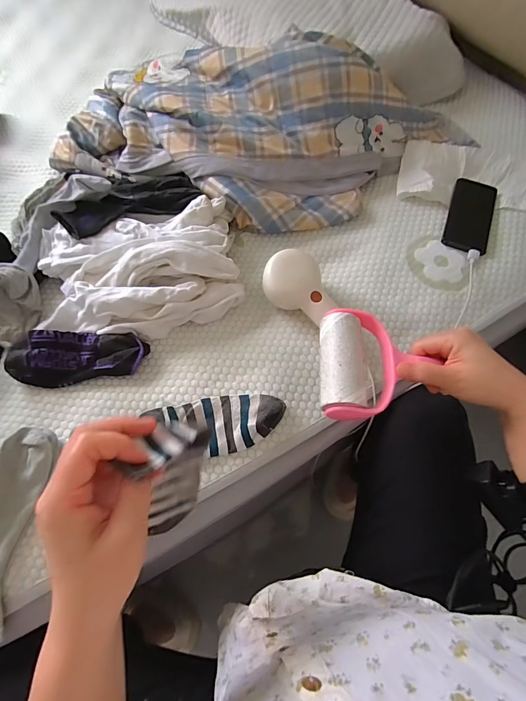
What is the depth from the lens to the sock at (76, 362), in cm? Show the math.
Edge pixels: (5, 357), (142, 361)
Real size across the view ≈ 18.7 cm
Size in the image = √((142 - 5)² + (361 - 357)²) = 137 px
Focal length ≈ 360 px
Depth = focal length · real size / size in the image = 360 · 18.7 / 137 = 49.1 cm
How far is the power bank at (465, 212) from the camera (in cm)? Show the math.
Edge pixels: (479, 182), (462, 252)
Real size across the view ≈ 11.7 cm
Size in the image = √((479 - 462)² + (252 - 182)²) = 72 px
Depth = focal length · real size / size in the image = 360 · 11.7 / 72 = 58.5 cm
